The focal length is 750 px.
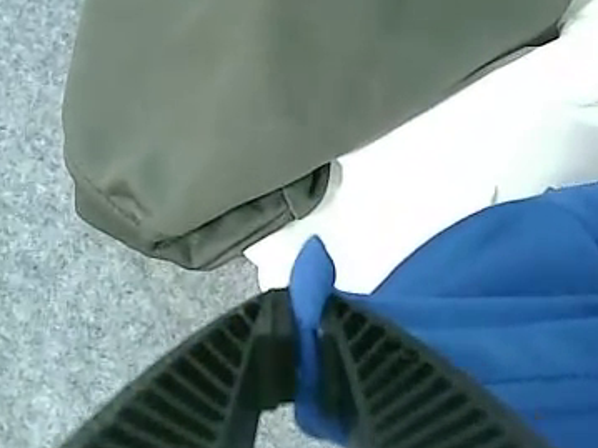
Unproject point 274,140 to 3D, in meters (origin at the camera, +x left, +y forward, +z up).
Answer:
(0.008, 0.225, 0.025)

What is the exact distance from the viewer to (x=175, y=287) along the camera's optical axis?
0.937 ft

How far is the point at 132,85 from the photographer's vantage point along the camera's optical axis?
25.3cm

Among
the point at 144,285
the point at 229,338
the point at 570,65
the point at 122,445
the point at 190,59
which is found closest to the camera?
the point at 122,445

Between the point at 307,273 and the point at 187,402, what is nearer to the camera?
the point at 187,402

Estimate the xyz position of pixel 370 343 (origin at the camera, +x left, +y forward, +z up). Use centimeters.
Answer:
(-1.1, 11.8, -1.9)

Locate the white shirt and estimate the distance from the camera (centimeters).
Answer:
(482, 149), 21.7 centimeters

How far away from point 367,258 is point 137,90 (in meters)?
0.094

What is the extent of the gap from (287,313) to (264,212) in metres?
0.119

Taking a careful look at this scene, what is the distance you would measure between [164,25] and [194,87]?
2.5 cm

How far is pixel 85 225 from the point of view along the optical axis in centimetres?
29.7

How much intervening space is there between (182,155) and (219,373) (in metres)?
0.140

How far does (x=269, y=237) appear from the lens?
0.251 meters

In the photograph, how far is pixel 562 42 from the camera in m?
0.200

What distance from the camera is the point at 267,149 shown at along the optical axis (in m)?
0.227

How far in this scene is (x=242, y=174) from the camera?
231mm

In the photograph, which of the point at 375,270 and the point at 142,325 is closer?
the point at 375,270

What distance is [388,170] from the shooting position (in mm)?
234
